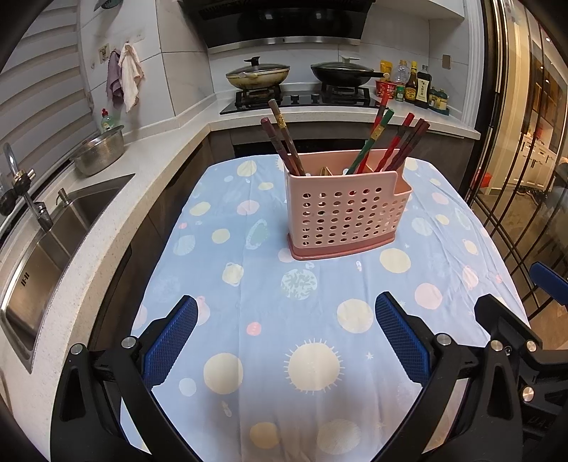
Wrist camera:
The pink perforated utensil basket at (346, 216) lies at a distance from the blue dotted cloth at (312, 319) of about 14.2 cm.
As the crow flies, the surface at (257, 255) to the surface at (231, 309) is 9.8 cm.
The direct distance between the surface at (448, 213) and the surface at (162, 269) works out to 59.3 cm.
